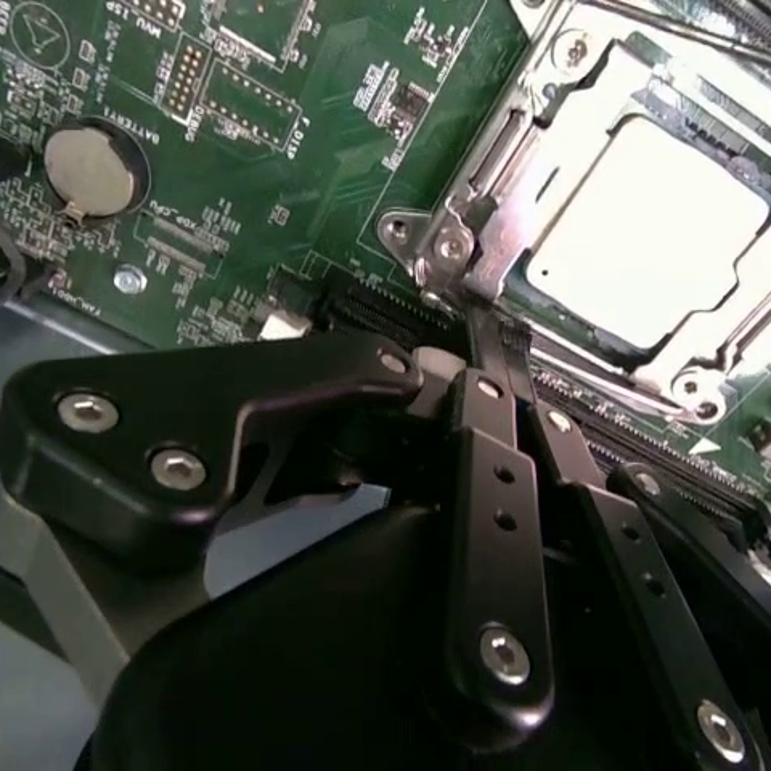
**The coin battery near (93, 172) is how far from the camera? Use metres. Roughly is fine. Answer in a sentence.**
From the lens, the coin battery near (93, 172) is about 0.14 m away.

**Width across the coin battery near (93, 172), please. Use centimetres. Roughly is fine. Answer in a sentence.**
To fit around the coin battery near (93, 172), the fingers should spread 2 cm.

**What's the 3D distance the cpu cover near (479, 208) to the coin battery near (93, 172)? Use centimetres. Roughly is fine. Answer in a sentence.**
The direct distance between the cpu cover near (479, 208) and the coin battery near (93, 172) works out to 9 cm.

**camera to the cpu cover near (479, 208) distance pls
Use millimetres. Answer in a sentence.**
The range from the camera to the cpu cover near (479, 208) is 140 mm.

